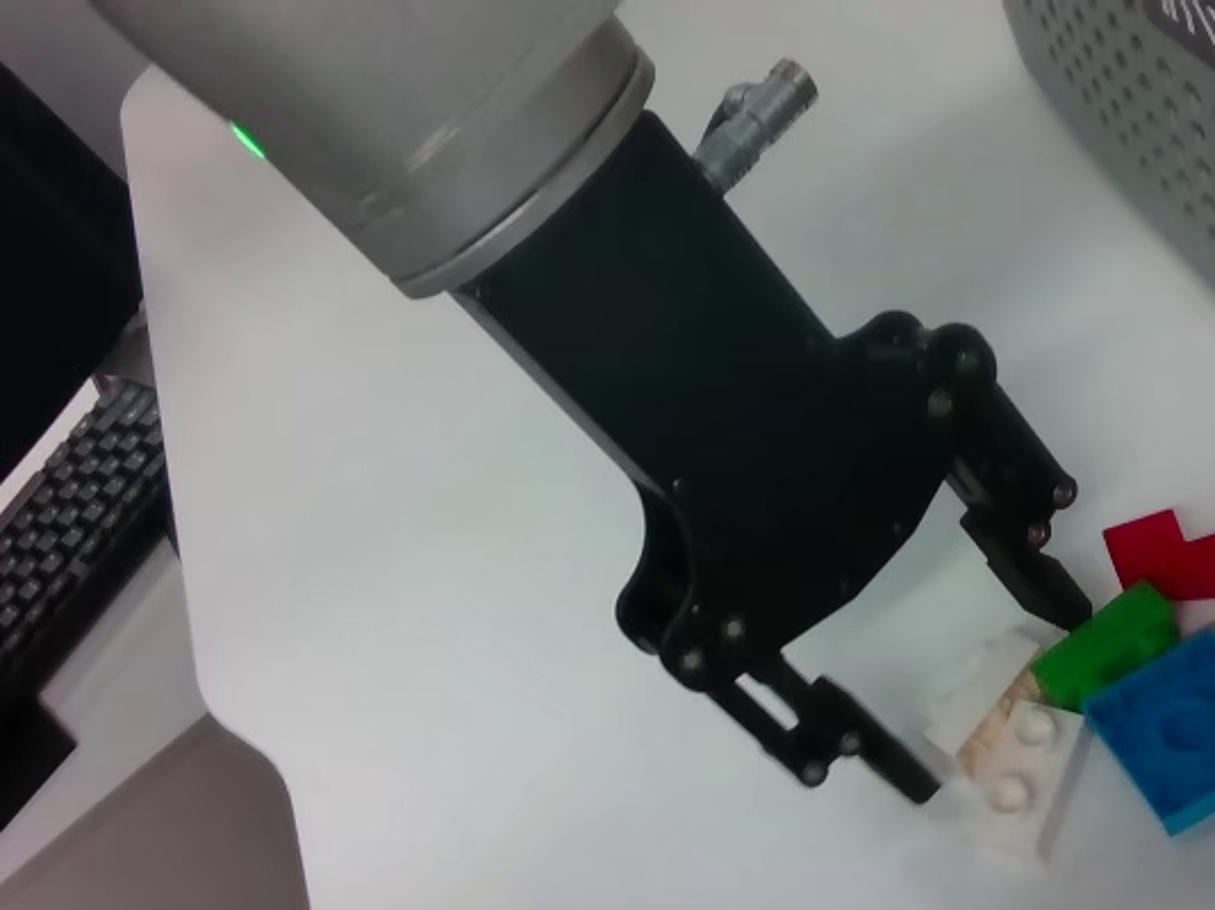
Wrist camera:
To set a sponge in the same half of the image as the part of the keyboard at (x=87, y=517), should the robot put it in the left or right half?
Answer:
left
Trimming the image upward from its lower edge, which of the green block at (x=1134, y=626) or the white block at (x=1025, y=774) is the first to be trimmed off?
Answer:
the white block
Would turning the camera left reduce the error in centring the green block at (x=1134, y=626)?
Answer:
no
